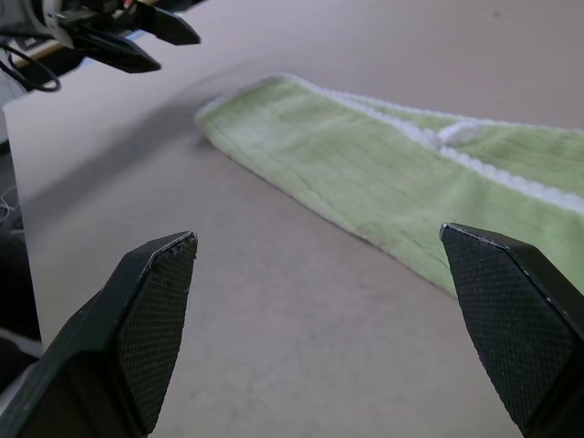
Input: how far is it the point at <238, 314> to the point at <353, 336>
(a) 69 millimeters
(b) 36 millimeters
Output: a
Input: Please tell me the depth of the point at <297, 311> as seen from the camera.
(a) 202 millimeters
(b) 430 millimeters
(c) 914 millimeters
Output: a
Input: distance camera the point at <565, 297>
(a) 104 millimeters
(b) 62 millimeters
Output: b
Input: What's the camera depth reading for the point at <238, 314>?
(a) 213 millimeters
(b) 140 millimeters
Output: a
